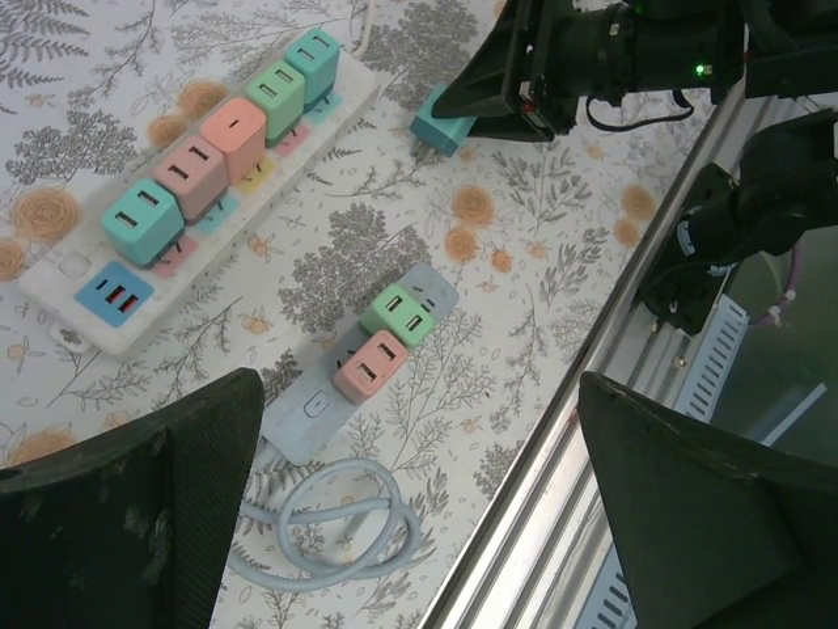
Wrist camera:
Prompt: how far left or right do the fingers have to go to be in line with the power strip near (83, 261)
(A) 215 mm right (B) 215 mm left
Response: (B) 215 mm left

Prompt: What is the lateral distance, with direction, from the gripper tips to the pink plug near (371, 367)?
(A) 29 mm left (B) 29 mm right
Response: (A) 29 mm left

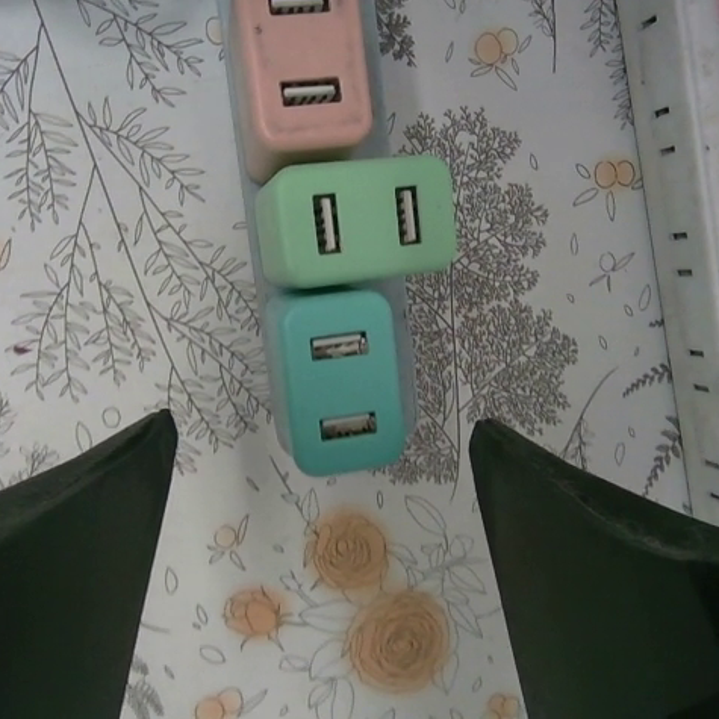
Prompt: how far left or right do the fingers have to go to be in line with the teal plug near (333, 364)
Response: 3 mm right.

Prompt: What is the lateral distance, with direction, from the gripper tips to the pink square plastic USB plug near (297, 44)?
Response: 5 mm left.

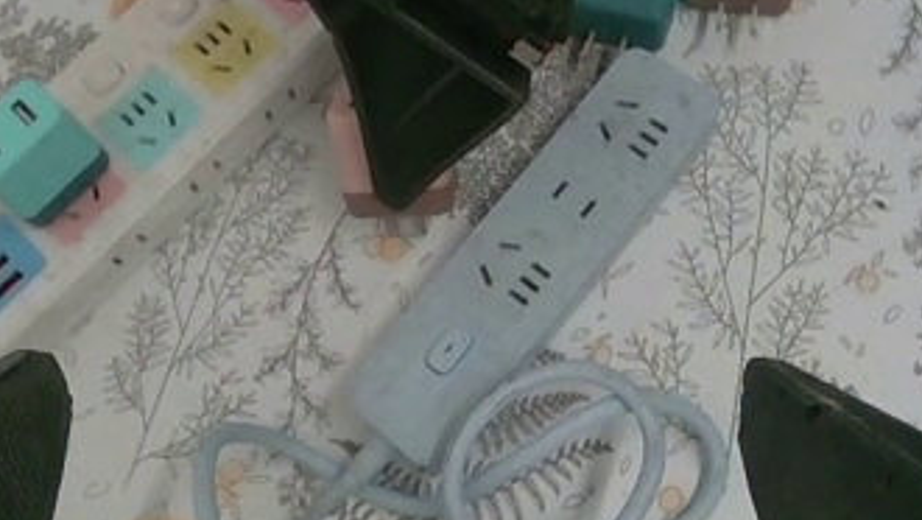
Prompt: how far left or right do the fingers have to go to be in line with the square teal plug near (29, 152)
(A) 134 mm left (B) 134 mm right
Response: (A) 134 mm left

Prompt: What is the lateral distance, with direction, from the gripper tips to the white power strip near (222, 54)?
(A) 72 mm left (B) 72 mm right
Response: (A) 72 mm left

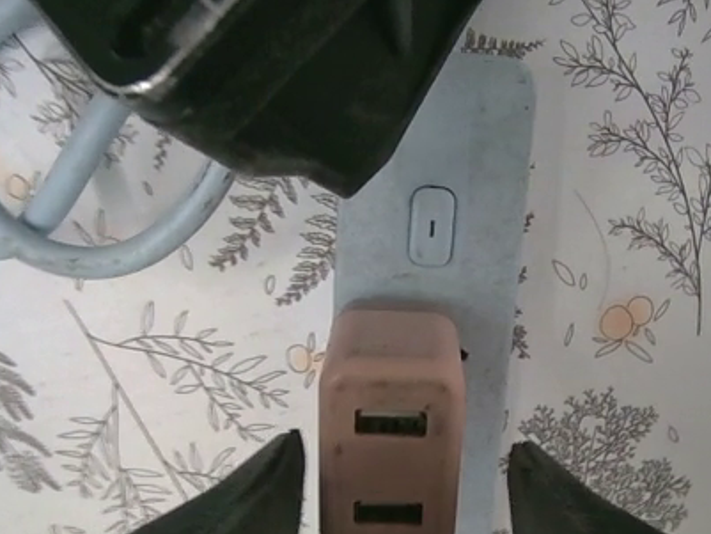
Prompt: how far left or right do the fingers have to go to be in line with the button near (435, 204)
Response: 7 mm right.

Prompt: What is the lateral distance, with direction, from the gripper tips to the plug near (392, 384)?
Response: 2 mm left.

